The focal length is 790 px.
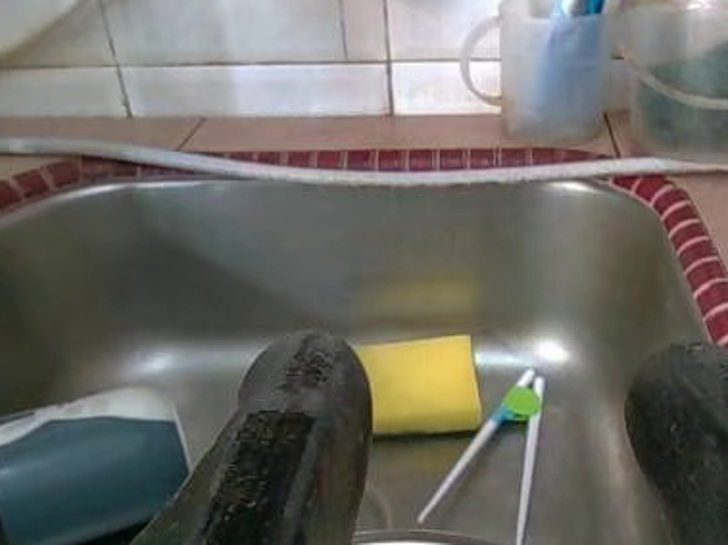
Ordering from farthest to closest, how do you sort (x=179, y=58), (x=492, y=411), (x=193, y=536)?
(x=179, y=58) → (x=492, y=411) → (x=193, y=536)

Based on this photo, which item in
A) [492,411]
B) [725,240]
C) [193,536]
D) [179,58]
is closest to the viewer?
[193,536]

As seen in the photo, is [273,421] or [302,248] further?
[302,248]

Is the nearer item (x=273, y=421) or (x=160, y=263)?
(x=273, y=421)

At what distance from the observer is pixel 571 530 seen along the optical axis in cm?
41.9

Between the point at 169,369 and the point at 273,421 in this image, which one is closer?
the point at 273,421

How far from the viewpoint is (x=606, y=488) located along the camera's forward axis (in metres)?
0.44

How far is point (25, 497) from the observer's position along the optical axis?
0.40m

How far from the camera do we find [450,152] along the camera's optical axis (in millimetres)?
491

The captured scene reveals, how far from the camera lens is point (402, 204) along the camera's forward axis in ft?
1.61

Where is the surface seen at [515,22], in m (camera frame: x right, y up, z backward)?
(0.090, 0.148, -0.458)

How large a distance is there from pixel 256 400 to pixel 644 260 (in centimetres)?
38.0

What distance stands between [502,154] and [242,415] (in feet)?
1.39

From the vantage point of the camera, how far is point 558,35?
0.45m

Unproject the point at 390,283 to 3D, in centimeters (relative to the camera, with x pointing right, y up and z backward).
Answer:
(1.9, -0.7, -52.5)

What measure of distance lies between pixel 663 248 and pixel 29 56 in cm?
44.7

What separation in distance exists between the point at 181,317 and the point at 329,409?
1.580 feet

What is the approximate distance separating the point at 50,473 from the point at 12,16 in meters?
0.32

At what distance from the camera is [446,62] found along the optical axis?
0.53 metres

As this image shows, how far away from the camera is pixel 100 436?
16.46 inches

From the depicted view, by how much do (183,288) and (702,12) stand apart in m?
0.36

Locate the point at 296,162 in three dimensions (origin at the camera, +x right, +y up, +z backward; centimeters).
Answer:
(-4.1, 6.9, -50.0)

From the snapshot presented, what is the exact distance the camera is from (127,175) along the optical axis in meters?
0.52
